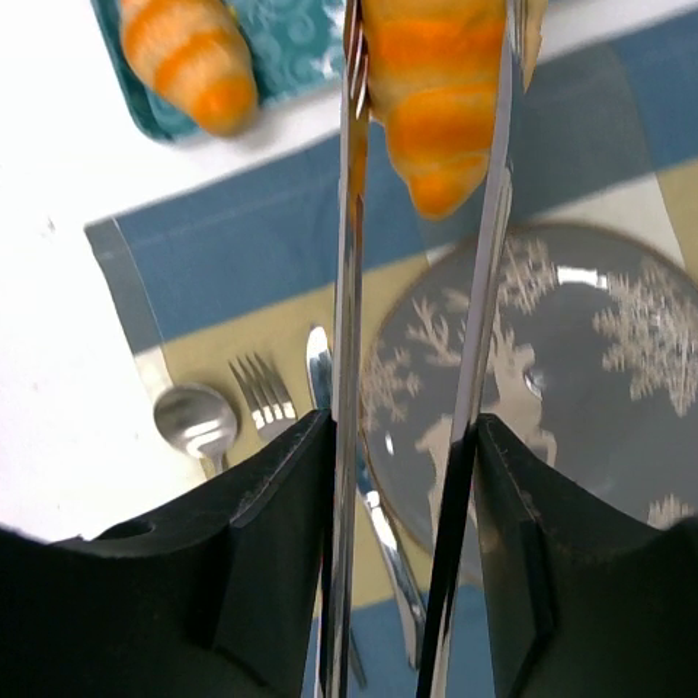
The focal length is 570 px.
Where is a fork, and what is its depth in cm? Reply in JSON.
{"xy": [262, 386], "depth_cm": 34.8}
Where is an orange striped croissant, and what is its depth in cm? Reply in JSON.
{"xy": [185, 47], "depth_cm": 29.6}
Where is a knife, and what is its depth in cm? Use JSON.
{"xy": [407, 596], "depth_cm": 35.2}
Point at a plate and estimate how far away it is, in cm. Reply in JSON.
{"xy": [617, 377], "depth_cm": 32.4}
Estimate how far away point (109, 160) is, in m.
0.350
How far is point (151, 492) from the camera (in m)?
0.365
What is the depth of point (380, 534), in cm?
35.1
